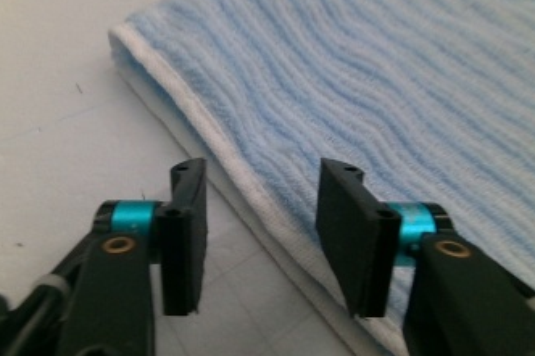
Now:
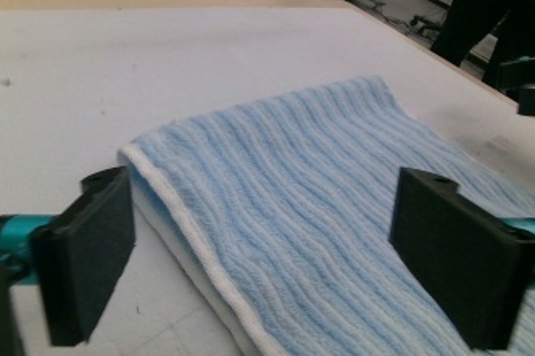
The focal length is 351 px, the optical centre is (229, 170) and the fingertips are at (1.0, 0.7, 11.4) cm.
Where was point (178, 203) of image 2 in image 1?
[183, 89]
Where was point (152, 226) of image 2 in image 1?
[155, 115]
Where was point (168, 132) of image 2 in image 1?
[170, 6]
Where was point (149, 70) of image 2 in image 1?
out of view
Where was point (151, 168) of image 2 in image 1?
[149, 51]
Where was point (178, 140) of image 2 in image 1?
[181, 13]
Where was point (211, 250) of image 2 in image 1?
[229, 141]
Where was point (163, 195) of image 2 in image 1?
[164, 81]
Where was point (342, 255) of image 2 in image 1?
[399, 137]
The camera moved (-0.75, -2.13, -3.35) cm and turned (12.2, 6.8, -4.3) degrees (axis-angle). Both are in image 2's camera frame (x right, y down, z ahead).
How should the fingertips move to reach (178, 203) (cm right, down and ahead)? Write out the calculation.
In image 1: (183, 89)
Lens distortion: small
Corrected for the turn = (183, 89) rotated by (-12.2, -6.8, 4.3) degrees = (145, 159)
Disparity in y = 159 − 203 = -44 px
Pixels from centre = 159 − 170 = -11 px
Depth = (focal length × move down − pixels from centre × move ahead) / disparity = (351 × (-2.13) − (-11) × (-3.35)) / (-44) = (-747.63 − 36.85) / (-44) = -784.48 / (-44) = 17.8 cm
Right of the camera = (x − centre x) × depth / focal length = (178 − 229) × 17.8 / 351 = -2.6 cm
Down from the camera = (y − centre y) × depth / focal length = (203 − 170) × 17.8 / 351 = 1.7 cm
Offset = (right, down, depth) − fingertips = (-2.6, 1.7, 17.8) − (1.0, 0.7, 11.4) = (-3.6, 1.0, 6.4) cm
Between the fingers? no
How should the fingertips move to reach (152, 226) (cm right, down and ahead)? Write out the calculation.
In image 1: (155, 115)
Lens distortion: small
Corrected for the turn = (155, 115) rotated by (-12.2, -6.8, 4.3) degrees = (113, 183)
Disparity in y = 183 − 226 = -43 px
Pixels from centre = 183 − 170 = 13 px
Depth = (focal length × move down − pixels from centre × move ahead) / disparity = (351 × (-2.13) − 13 × (-3.35)) / (-43) = (-747.63 − (-43.55)) / (-43) = -704.08 / (-43) = 16.4 cm
Right of the camera = (x − centre x) × depth / focal length = (152 − 229) × 16.4 / 351 = -3.6 cm
Down from the camera = (y − centre y) × depth / focal length = (226 − 170) × 16.4 / 351 = 2.6 cm
Offset = (right, down, depth) − fingertips = (-3.6, 2.6, 16.4) − (1.0, 0.7, 11.4) = (-4.6, 1.9, 5.0) cm
Between the fingers? no
